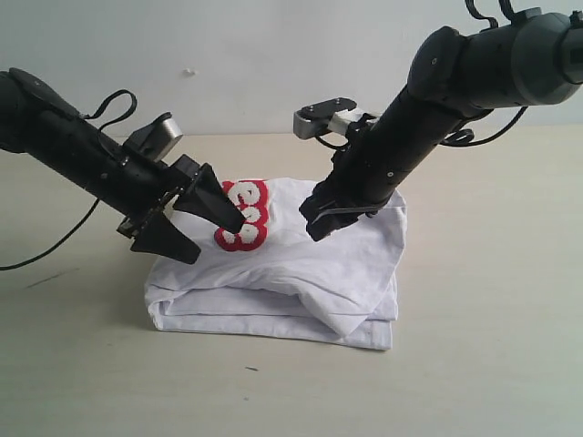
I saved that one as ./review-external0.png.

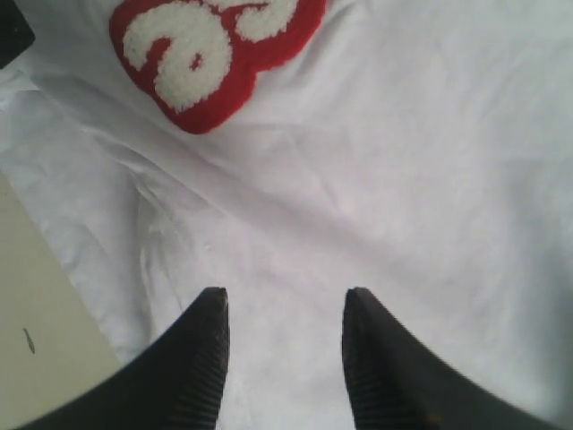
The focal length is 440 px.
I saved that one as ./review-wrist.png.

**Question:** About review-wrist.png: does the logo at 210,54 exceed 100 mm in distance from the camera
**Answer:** yes

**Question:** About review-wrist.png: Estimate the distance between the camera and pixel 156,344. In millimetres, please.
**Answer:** By my estimate, pixel 156,344 is 86 mm from the camera.

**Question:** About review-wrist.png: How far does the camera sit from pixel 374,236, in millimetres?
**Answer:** The depth of pixel 374,236 is 180 mm.

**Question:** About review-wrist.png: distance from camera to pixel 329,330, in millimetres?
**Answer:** The camera is separated from pixel 329,330 by 183 mm.

